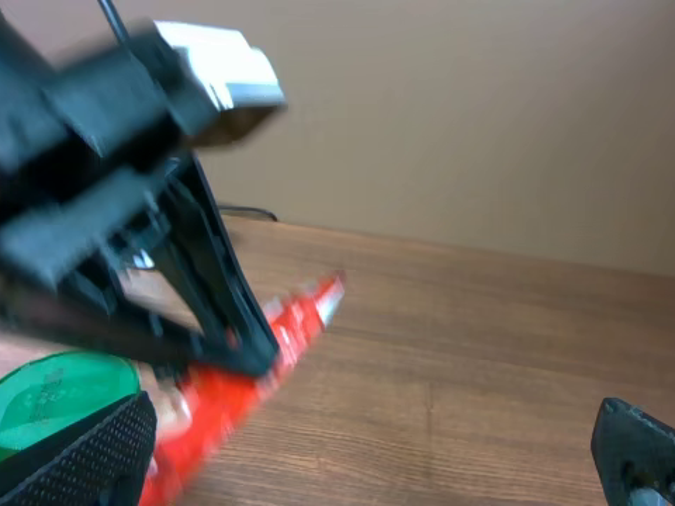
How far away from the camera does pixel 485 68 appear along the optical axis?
1.724ft

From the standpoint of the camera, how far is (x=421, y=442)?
31.9 cm

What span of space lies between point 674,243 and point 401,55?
45.4 centimetres

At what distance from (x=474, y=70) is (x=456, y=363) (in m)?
0.345

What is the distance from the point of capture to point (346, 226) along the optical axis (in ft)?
2.095

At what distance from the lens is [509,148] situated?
0.563m

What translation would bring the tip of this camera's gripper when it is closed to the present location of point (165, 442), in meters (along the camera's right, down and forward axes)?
(-0.061, 0.025, 0.052)

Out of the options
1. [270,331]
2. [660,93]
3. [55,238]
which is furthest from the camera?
[660,93]

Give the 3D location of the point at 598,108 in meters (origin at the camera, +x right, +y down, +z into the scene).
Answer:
(0.319, -0.177, 0.530)

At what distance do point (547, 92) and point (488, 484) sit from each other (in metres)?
0.447

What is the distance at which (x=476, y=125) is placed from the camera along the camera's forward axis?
1.824 feet

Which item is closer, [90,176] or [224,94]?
[90,176]

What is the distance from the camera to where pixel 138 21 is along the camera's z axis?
0.548m

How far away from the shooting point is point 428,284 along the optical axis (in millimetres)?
522

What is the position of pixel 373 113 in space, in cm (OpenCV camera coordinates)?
(4.6, -17.4, 56.4)

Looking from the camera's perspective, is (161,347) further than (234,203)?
No

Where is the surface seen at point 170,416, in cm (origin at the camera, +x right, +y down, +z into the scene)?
(-5.5, 5.4, 15.5)

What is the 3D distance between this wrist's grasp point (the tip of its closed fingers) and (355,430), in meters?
0.247

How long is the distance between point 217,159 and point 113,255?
513 millimetres

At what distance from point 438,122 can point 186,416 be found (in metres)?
0.491

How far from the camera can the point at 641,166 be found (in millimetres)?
554

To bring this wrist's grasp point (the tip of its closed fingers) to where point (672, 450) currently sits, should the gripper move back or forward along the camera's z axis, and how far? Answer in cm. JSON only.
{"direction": "back", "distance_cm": 2.8}

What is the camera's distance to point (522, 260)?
608 millimetres

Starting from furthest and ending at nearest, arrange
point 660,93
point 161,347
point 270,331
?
point 660,93, point 270,331, point 161,347

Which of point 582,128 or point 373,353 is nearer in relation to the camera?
point 373,353

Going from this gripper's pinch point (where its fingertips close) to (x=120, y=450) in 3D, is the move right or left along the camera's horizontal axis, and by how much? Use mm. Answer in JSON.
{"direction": "left", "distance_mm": 47}

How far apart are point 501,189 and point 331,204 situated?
0.750 feet
